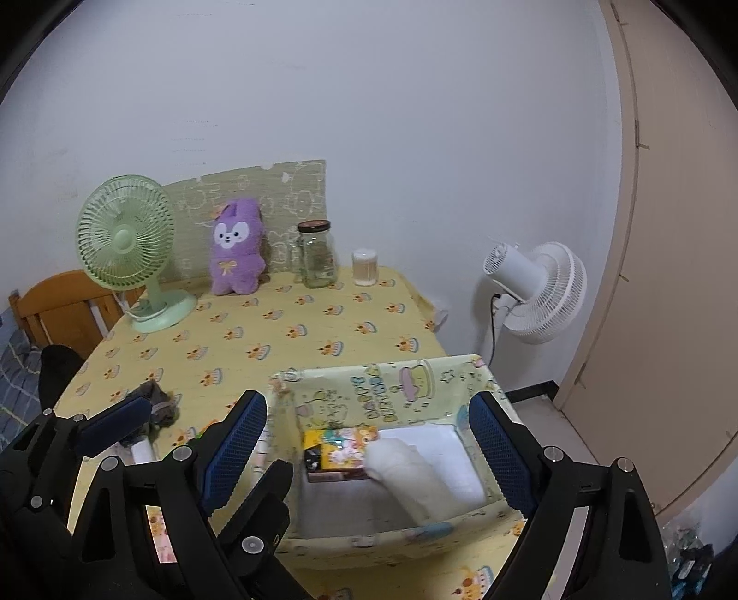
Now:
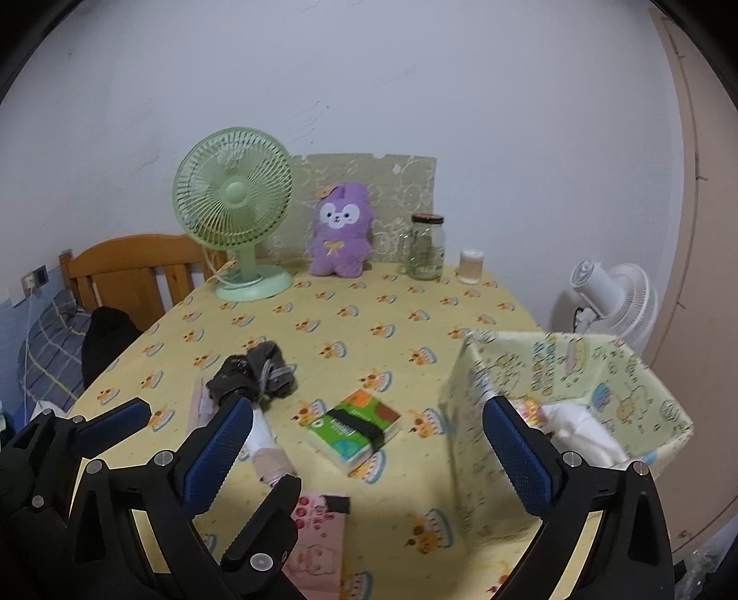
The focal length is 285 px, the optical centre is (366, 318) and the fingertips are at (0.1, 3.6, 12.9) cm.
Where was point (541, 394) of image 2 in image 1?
[383, 421]
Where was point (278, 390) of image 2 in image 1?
[160, 422]
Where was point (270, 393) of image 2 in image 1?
[158, 423]
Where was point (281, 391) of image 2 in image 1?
[163, 422]
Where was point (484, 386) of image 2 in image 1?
[267, 432]
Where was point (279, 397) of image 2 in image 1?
[165, 426]
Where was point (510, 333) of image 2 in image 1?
[320, 370]
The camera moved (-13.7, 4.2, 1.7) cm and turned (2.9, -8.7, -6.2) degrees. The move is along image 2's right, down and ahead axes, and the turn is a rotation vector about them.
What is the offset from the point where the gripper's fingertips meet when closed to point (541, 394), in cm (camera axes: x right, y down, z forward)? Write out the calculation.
Match in image 1: (383, 421)
Lens distortion: too large to triangulate
Depth by eye ≈ 24.9 cm
Right of the camera ≈ 18.3 cm
Down from the camera ≈ 8.0 cm
From the fingertips = (right, down, depth) - fingertips = (18.3, 8.0, 24.9) - (0.1, 3.6, 12.9) = (18.2, 4.4, 12.0) cm
Would closing now pinch that exact spot? no
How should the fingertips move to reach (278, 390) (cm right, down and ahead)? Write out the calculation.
Match in image 1: (160, 422)
Lens distortion: too large to triangulate
Depth by eye ≈ 28.6 cm
Right of the camera ≈ -9.4 cm
Down from the camera ≈ 7.7 cm
From the fingertips = (right, down, depth) - fingertips = (-9.4, 7.7, 28.6) - (0.1, 3.6, 12.9) = (-9.5, 4.1, 15.7) cm
Would closing now pinch that exact spot? no
